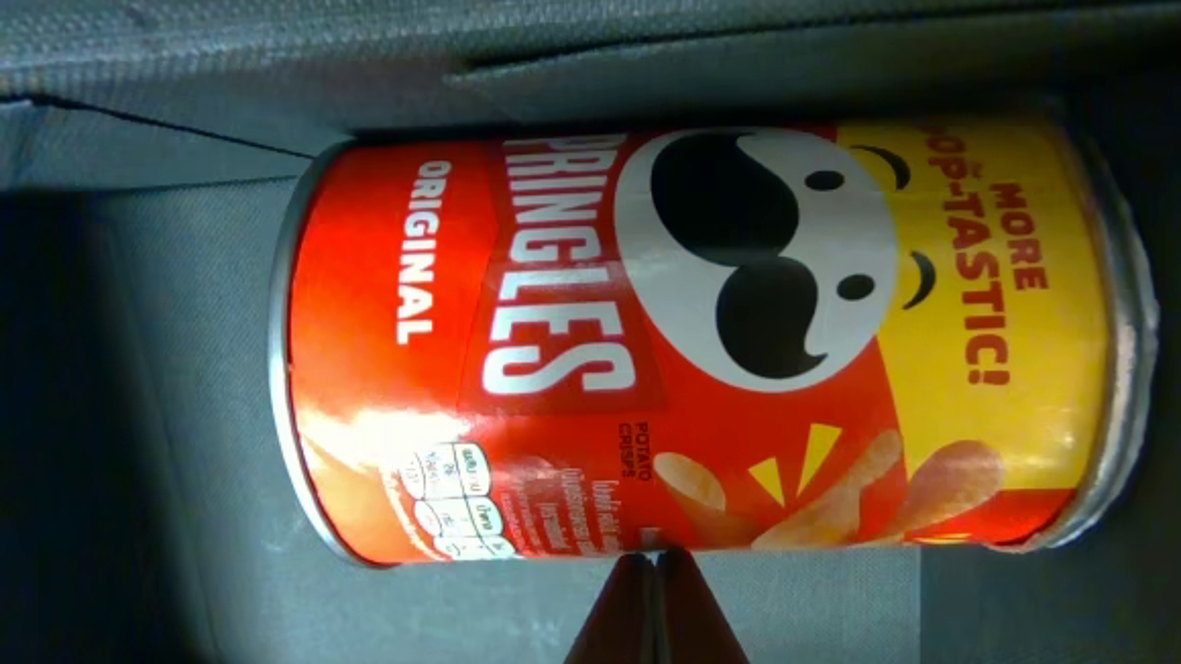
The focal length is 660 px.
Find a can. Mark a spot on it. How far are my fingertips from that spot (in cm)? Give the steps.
Where the fingertips would meet: at (644, 602), depth ≈ 9.5 cm
Can: at (695, 339), depth ≈ 8.2 cm
Forward = object depth - fingertip depth = 8.2 - 9.5 = -1.3 cm
Right of the fingertips ≈ 0.6 cm
Down from the fingertips ≈ -3.7 cm
Total distance = √(forward² + right² + down²) = √((-1.3)² + 0.6² + (-3.7)²) = 4.0 cm
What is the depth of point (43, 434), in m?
0.14
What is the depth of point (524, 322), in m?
0.08
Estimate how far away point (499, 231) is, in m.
0.09
